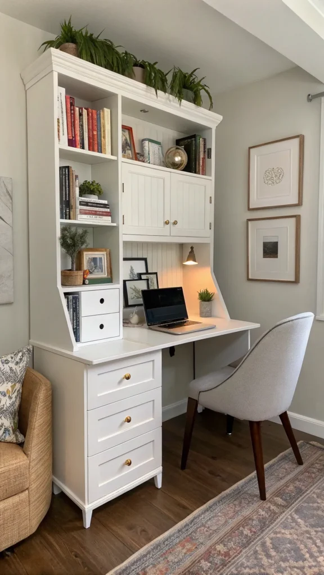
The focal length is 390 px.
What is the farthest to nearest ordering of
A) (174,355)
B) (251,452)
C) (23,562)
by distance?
(174,355) → (251,452) → (23,562)

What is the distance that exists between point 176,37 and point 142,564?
107 inches

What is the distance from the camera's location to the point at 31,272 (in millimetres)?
2162

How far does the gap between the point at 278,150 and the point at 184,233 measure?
952 millimetres

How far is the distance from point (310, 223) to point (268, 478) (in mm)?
1654

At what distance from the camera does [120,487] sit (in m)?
1.92

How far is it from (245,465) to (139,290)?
130 cm

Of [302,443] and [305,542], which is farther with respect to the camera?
[302,443]

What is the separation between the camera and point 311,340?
2.72 meters

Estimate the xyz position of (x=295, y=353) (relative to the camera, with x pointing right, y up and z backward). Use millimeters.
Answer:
(683, -339, -1990)

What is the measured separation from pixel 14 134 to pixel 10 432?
1.52 metres

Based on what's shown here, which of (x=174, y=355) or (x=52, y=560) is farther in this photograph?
(x=174, y=355)

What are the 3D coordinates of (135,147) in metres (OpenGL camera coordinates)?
(-0.17, 0.94, -2.59)

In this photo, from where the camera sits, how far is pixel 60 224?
208 cm

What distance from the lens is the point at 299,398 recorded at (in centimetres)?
281

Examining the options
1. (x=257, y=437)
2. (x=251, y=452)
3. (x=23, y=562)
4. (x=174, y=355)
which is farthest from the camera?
(x=174, y=355)

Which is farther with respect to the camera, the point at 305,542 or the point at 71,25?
the point at 71,25

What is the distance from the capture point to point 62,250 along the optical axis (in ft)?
7.22

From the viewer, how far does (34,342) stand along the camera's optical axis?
215cm

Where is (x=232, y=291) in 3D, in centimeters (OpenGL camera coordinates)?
(58, -3, -320)

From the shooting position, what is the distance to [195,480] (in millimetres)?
2189

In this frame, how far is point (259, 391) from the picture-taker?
6.48 feet

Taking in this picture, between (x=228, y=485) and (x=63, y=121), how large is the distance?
211cm
